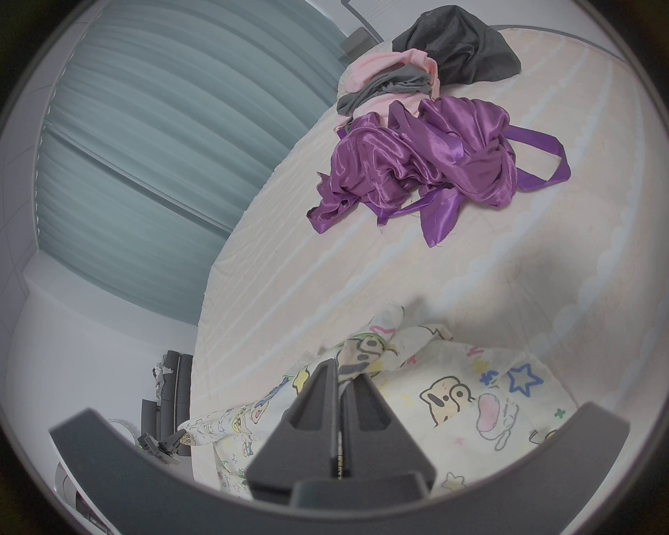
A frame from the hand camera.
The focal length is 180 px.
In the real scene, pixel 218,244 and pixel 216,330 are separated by 1149 mm, point to point.
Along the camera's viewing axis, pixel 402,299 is 163 mm out.
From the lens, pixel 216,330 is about 575 mm away.
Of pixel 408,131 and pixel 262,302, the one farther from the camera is pixel 262,302.
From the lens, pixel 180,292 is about 1620 mm away.
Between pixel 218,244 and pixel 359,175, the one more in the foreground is pixel 359,175.
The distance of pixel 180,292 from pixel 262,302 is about 2002 mm.
